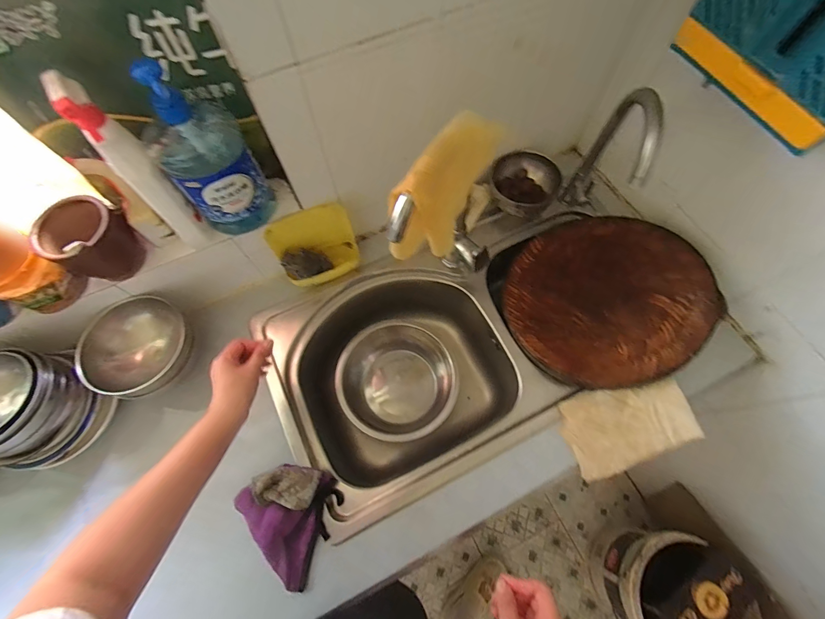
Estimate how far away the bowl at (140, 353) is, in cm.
62.1
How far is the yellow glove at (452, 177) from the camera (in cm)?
47.2
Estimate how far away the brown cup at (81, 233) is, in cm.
55.3
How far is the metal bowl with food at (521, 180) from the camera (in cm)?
76.5
